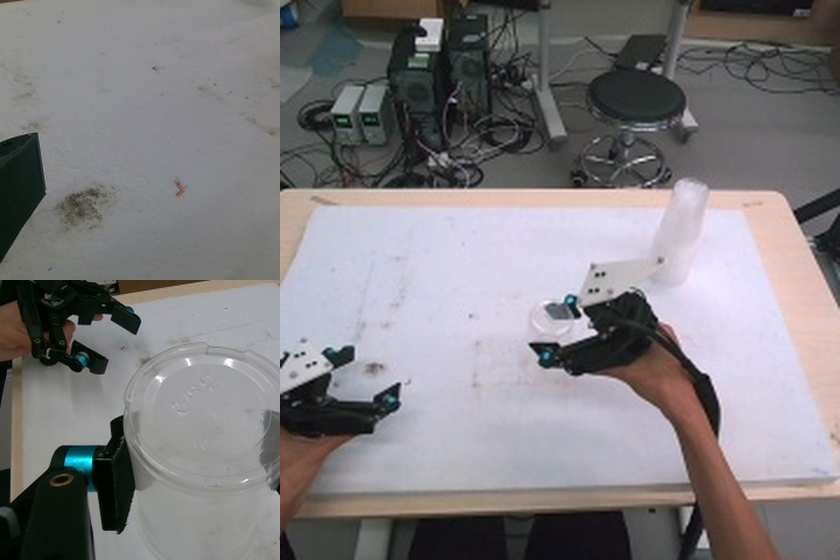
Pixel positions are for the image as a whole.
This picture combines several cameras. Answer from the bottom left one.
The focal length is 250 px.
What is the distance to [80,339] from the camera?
416mm

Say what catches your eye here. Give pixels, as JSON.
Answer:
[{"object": "clear plastic cup", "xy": [213, 455]}]

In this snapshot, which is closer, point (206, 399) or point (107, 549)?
point (206, 399)

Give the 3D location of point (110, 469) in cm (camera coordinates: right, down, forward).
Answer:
(-0.9, 1.5, 7.8)

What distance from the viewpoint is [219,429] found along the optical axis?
0.257 ft

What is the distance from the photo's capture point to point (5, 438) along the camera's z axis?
108.6 centimetres

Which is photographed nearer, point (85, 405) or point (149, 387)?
point (149, 387)

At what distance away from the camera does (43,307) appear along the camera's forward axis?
0.925 ft

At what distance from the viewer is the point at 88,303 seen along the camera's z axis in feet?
1.04

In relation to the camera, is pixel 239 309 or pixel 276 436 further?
pixel 239 309

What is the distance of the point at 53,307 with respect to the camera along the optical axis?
282 millimetres

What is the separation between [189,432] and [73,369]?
0.733ft

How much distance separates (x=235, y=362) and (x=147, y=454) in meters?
0.05

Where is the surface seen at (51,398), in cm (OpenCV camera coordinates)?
(-10.9, -2.7, 33.6)

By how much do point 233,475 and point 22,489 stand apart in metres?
0.24

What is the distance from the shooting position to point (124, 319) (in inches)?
13.46

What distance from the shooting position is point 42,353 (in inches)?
10.44

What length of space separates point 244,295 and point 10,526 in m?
0.55
